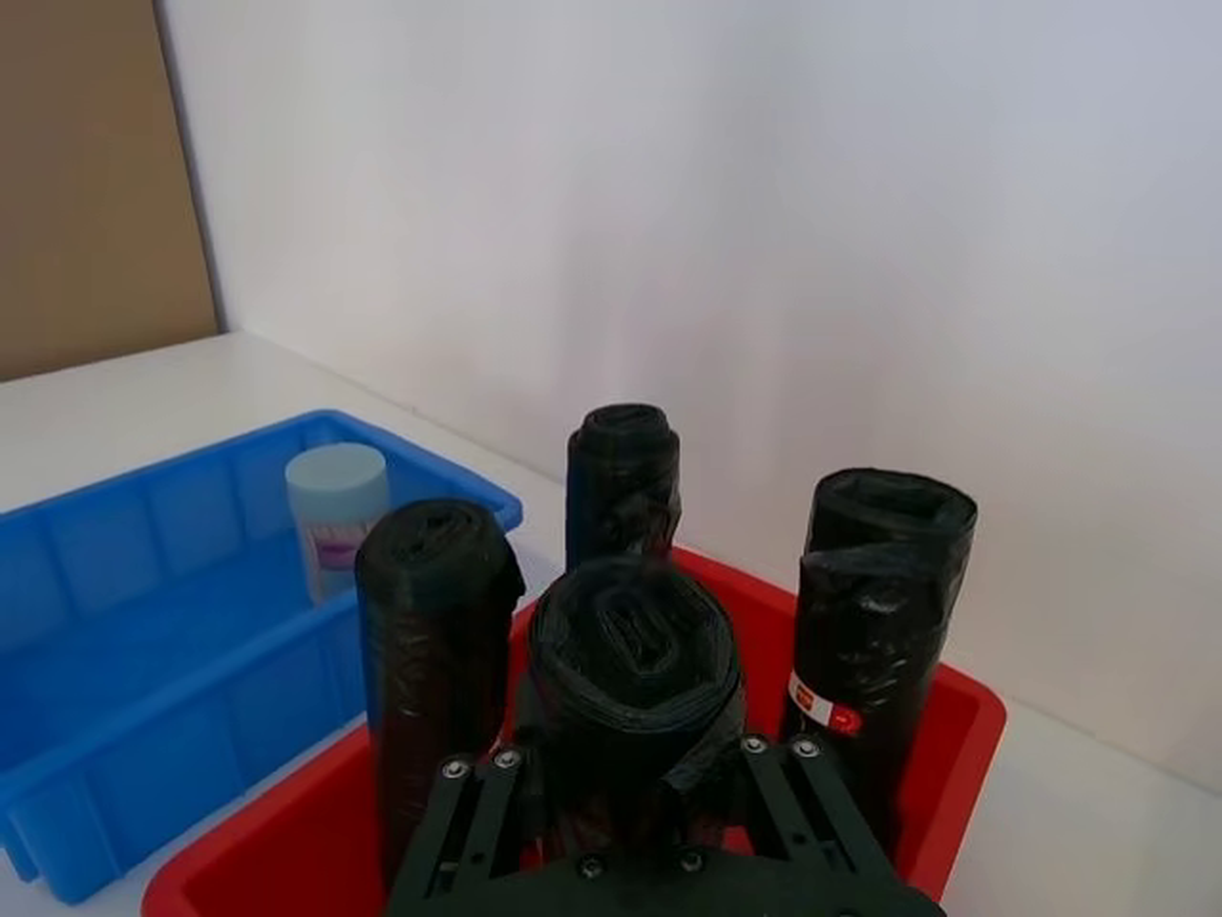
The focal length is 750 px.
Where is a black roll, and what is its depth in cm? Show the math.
Position in the image: (621, 507)
Edges: (568, 486), (676, 486)
Size in pixels = 676 - 568 = 108 px
Physical size ~ 3.9 cm
Depth = focal length * physical size / size in pixels = 750 * 3.9 / 108 = 27.1 cm
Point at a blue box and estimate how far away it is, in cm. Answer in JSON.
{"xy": [134, 667], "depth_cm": 36.8}
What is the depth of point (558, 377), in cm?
51.2
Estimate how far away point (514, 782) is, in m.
0.14
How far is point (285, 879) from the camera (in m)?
0.23
